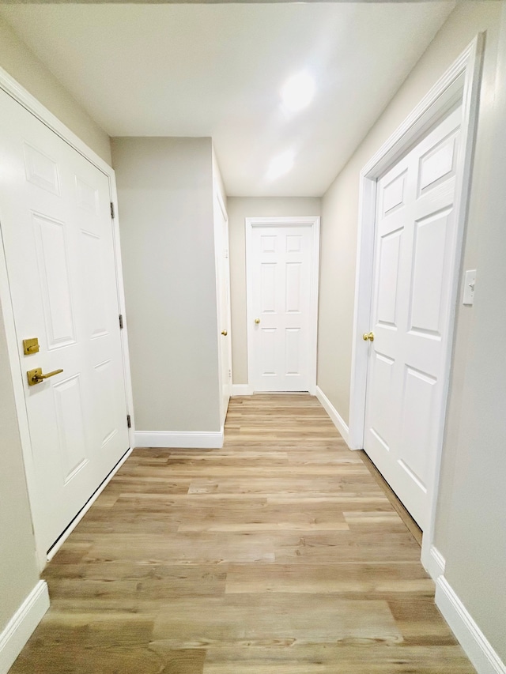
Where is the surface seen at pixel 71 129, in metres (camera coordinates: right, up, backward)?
(-1.01, 1.15, -1.38)

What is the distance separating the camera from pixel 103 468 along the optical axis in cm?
165

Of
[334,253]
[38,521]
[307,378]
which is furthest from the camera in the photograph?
[307,378]

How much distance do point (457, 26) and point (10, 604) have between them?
2.68 metres

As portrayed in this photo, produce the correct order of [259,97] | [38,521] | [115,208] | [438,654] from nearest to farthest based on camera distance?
[438,654] < [38,521] < [259,97] < [115,208]

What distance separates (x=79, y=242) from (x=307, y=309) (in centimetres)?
233

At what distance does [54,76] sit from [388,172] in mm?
1905

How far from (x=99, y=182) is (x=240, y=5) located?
3.93ft

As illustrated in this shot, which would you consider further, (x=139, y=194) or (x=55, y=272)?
(x=139, y=194)

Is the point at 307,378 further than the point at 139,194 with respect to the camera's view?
Yes

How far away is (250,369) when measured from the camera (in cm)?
313

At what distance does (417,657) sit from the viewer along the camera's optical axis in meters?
0.86

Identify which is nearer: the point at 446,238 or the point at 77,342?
the point at 446,238

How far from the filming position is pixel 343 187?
2.16 m

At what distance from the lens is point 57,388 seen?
4.18 ft

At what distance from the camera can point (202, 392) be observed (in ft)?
6.59

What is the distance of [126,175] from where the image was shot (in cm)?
178

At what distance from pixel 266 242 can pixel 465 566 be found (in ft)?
9.45

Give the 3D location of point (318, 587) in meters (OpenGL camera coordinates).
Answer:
(0.28, -1.06, -1.06)

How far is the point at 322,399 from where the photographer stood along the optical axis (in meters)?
2.80

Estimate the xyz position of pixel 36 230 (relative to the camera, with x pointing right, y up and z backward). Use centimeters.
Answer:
(-101, 50, -116)

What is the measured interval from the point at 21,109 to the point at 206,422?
204cm

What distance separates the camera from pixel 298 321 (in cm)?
308
